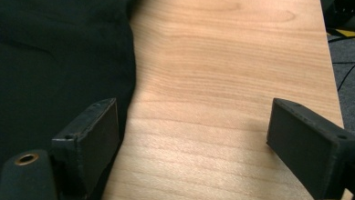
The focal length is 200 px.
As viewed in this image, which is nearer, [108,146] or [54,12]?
[108,146]

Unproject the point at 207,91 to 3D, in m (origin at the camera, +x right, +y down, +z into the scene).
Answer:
(0.019, -0.006, 0.126)

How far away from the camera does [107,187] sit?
0.330ft

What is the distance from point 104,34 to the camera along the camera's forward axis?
13.8cm

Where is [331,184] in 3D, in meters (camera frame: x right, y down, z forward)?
(0.048, 0.027, 0.062)

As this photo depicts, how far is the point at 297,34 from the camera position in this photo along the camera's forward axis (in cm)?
14.8

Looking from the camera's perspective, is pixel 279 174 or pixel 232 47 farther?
pixel 232 47

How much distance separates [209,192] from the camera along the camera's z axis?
100 millimetres

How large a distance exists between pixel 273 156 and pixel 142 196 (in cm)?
7.2

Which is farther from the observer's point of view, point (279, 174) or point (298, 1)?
point (298, 1)

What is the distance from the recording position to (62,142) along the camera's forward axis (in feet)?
0.195

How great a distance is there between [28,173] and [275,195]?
0.339 feet

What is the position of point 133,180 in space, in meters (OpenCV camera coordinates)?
(-0.022, 0.041, 0.102)

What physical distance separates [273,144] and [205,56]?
73 millimetres

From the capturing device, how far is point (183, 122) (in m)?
0.117

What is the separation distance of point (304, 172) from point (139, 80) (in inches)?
3.89

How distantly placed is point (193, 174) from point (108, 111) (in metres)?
0.055

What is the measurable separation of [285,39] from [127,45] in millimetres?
115

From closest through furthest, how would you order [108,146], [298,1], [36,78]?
[108,146], [36,78], [298,1]

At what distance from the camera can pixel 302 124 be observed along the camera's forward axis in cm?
7.0

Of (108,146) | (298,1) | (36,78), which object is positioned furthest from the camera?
(298,1)

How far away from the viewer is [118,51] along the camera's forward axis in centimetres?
13.3

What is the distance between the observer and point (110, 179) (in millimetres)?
102
